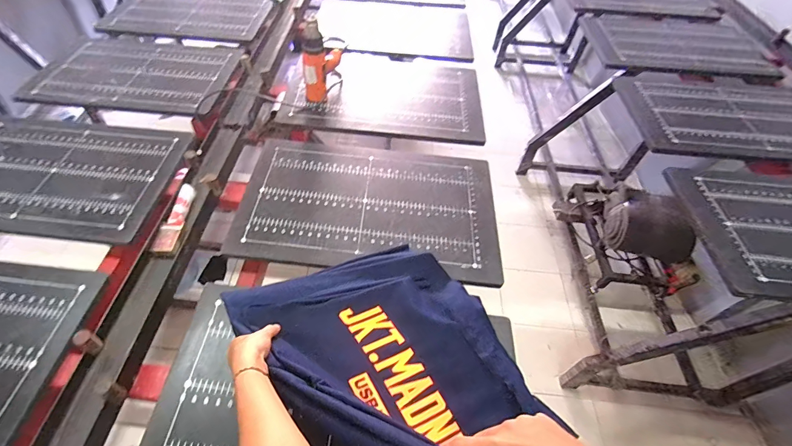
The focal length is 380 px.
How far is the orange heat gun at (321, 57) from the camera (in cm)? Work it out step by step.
Endpoints: (315, 19), (322, 104)
Real size ≈ 25.6 cm
Apparent size = √((322 - 315)² + (104 - 19)²) = 85 px
Depth = focal length × real size / apparent size = 380 × 25.6 / 85 = 114.4 cm
